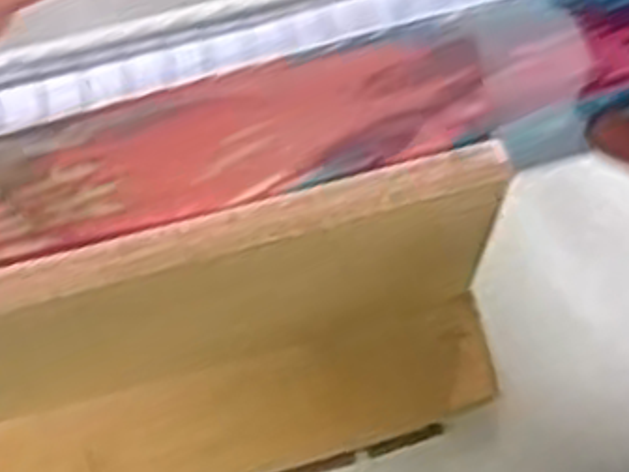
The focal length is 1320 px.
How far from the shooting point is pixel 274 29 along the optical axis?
195 mm

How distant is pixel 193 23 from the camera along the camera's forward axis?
0.194 meters

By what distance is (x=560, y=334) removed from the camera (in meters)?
0.408

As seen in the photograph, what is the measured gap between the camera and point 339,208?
0.309 metres

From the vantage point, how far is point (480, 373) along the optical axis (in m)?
0.403

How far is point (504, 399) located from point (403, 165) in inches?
4.79

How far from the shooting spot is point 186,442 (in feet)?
1.294

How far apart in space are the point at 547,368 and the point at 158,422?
0.394 feet

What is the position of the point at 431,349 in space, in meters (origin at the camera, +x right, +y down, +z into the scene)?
(0.036, 0.035, 0.403)

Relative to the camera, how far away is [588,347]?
407 mm

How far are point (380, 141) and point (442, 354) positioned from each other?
119 millimetres

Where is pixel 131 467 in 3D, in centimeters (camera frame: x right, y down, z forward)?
(-5.4, 6.9, 39.2)

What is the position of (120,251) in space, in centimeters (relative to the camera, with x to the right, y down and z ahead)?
(-4.5, 0.4, 30.5)

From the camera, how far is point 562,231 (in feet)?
1.380

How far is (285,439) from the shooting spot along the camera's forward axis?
39.8 cm
